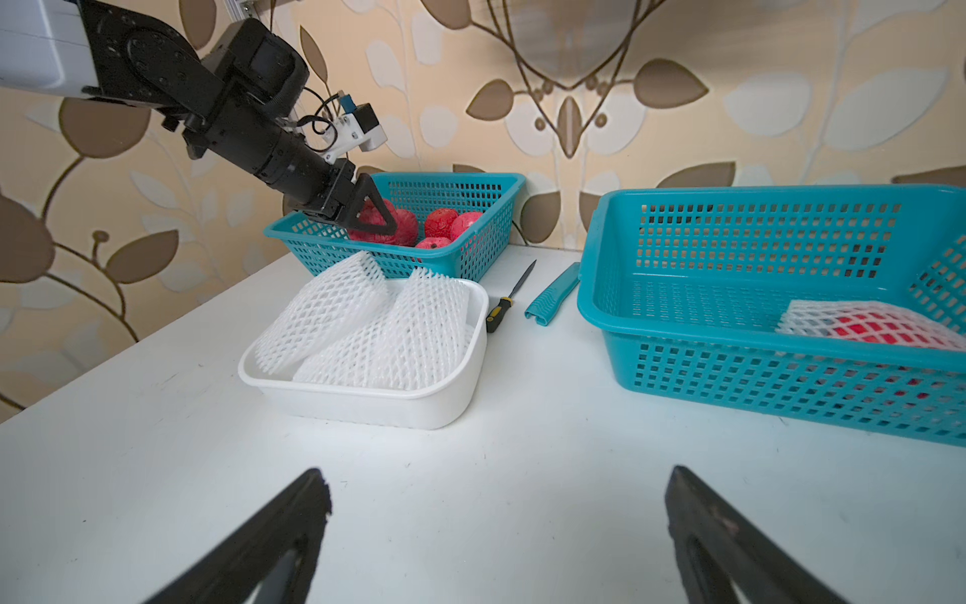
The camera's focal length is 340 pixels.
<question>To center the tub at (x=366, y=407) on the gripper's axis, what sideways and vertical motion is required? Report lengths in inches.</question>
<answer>Shift 4.6 inches to the left and 5.4 inches down.</answer>
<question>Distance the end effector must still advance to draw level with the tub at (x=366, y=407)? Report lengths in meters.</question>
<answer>0.173 meters more.</answer>
